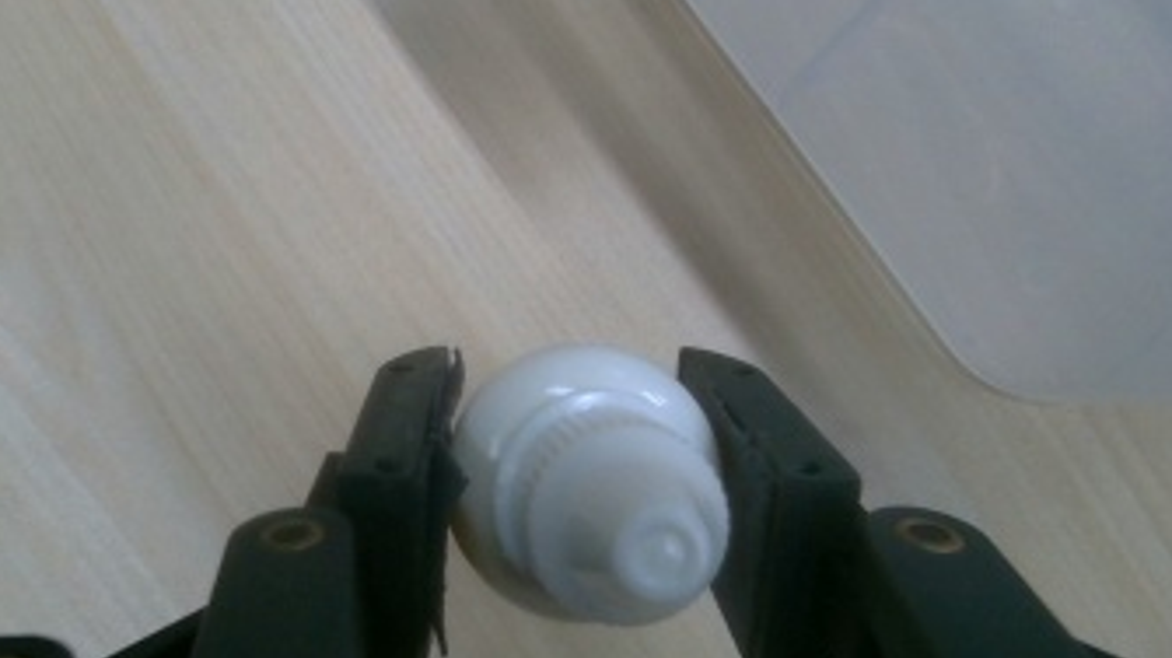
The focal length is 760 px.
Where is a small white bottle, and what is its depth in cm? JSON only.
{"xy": [592, 498], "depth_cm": 7.0}
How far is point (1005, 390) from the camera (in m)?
0.17
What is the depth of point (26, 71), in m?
0.16
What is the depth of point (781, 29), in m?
0.17
